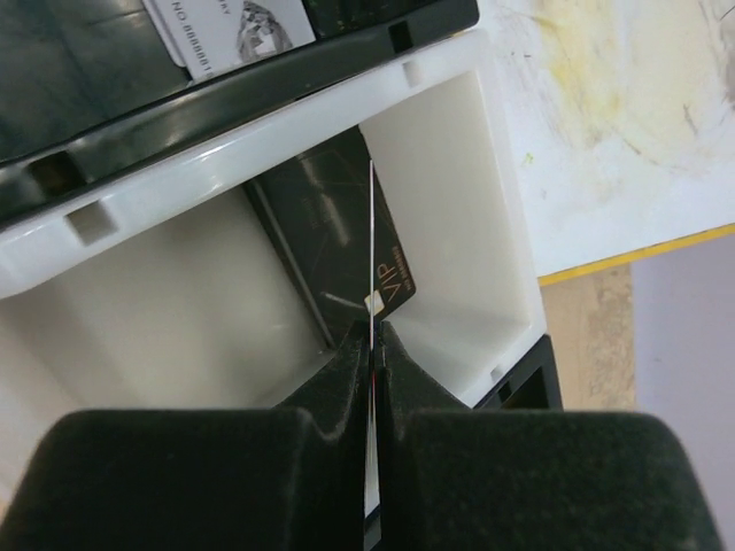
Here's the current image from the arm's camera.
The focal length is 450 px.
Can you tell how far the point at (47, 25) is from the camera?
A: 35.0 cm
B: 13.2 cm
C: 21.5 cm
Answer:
B
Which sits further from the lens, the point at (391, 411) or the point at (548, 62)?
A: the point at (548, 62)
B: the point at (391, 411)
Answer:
A
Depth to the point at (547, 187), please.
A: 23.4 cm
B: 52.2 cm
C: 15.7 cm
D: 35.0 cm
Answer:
A
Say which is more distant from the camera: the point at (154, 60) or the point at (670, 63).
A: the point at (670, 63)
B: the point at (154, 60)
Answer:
A
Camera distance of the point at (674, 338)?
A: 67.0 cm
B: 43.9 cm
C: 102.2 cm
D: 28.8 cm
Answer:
B
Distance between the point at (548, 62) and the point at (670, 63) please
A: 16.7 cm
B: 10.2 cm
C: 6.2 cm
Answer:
C
